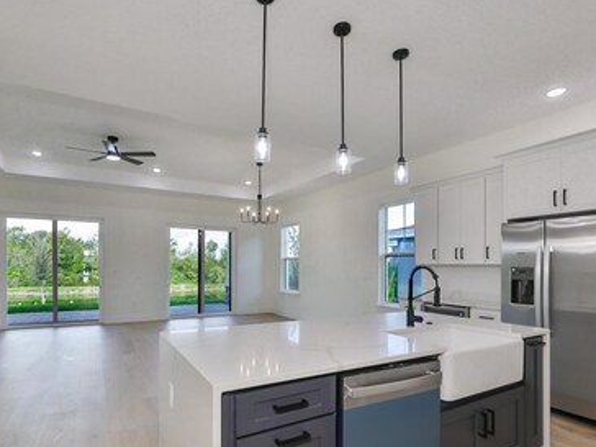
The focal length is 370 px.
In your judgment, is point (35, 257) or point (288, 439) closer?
point (288, 439)

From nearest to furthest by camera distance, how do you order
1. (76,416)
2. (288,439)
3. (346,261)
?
1. (288,439)
2. (76,416)
3. (346,261)

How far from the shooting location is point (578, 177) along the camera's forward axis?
334cm

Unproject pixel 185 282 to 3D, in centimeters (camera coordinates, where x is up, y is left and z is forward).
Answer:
(-141, 269, 844)

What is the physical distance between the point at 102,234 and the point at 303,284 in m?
4.37

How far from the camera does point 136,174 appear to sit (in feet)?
22.9

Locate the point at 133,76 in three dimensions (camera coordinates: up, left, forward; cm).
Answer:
(123, 140, 304)

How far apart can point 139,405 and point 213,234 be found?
5.78 m

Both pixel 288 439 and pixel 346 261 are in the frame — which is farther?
pixel 346 261

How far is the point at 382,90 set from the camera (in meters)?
3.47

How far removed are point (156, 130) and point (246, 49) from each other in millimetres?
2581

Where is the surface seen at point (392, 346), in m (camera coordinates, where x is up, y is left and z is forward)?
(-0.62, -0.46, 1.86)

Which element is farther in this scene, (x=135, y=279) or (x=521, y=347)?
(x=135, y=279)

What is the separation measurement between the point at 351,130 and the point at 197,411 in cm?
371

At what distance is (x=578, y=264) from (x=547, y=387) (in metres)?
1.29

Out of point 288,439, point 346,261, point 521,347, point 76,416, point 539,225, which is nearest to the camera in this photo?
point 288,439

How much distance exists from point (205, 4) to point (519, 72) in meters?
2.53

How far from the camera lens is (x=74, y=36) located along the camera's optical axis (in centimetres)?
251

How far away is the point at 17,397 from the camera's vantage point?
3.26m

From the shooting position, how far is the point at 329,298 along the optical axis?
712cm

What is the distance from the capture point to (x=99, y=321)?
7215 mm

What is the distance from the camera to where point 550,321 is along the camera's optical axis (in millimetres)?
3348

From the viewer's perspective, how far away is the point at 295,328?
2.29 meters
